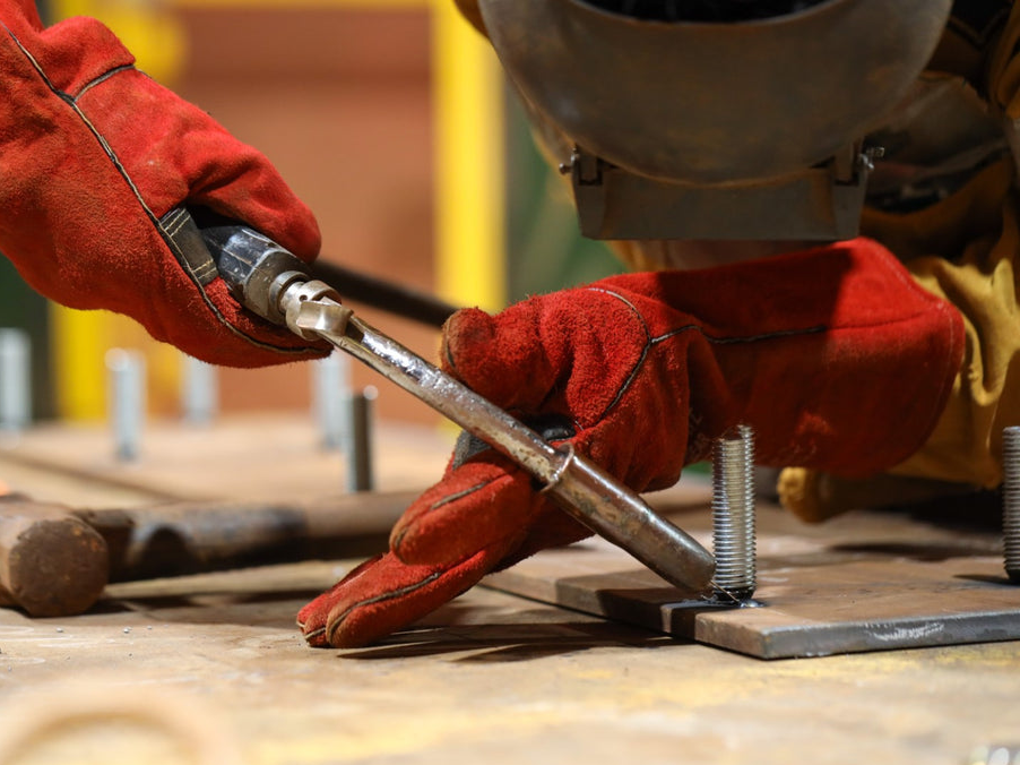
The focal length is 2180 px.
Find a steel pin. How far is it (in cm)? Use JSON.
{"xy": [734, 516], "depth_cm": 94.7}
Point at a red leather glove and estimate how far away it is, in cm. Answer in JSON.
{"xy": [665, 402], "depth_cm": 95.5}
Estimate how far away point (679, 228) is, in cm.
97.0
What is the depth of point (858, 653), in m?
0.908
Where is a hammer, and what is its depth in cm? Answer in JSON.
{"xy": [154, 541], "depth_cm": 109.3}
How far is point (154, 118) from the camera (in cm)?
101.3
